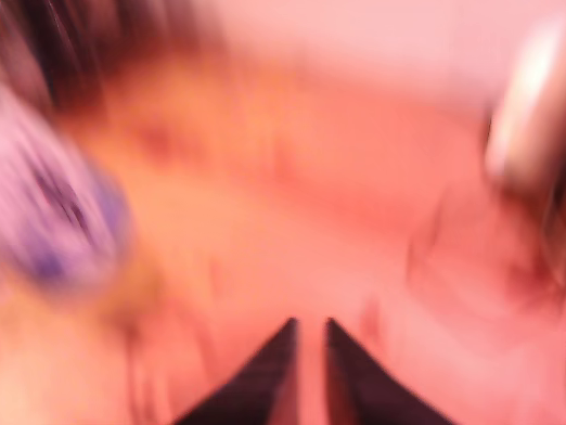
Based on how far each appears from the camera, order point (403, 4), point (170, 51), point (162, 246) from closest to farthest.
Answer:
point (162, 246) → point (403, 4) → point (170, 51)

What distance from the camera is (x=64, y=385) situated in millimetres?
420

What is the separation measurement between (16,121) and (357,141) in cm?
36.1

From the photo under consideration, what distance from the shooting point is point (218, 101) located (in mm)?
635

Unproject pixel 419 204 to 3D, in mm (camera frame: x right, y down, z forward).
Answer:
(138, -8, 497)

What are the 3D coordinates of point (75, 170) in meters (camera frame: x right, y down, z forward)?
(-0.120, -0.024, 0.292)

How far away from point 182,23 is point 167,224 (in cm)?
36.3

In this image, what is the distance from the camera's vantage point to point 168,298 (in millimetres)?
463

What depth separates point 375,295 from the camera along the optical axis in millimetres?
439

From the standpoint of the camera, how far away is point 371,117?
58.5cm

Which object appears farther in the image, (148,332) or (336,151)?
(336,151)

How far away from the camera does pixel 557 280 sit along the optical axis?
0.43m

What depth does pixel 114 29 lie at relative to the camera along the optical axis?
0.71 m

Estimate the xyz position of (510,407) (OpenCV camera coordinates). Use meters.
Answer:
(0.173, 0.149, 0.367)

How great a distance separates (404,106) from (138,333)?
1.283 feet

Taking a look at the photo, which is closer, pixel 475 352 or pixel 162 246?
pixel 475 352

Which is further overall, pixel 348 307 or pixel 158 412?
pixel 348 307

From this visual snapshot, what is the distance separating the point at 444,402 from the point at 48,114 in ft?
1.84

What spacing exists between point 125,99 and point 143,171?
141mm

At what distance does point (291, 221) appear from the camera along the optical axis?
0.50 metres

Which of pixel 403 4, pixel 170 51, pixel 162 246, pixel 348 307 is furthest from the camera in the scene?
pixel 170 51

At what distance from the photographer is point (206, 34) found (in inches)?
28.72

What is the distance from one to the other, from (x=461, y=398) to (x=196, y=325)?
0.23 meters
